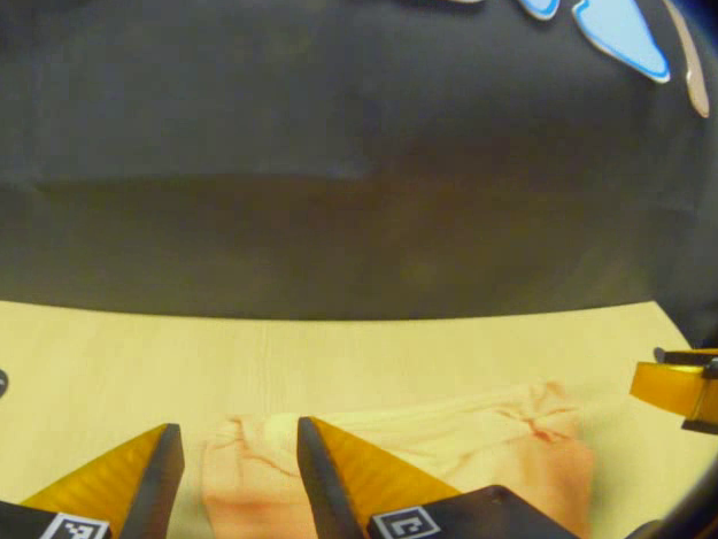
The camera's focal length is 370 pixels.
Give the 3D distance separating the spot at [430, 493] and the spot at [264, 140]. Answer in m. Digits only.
0.30

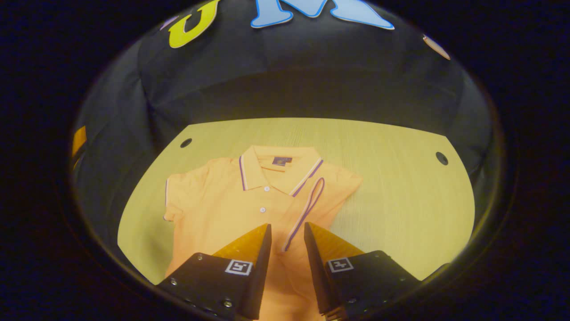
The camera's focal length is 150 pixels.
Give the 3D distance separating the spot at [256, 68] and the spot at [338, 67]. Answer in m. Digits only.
0.23

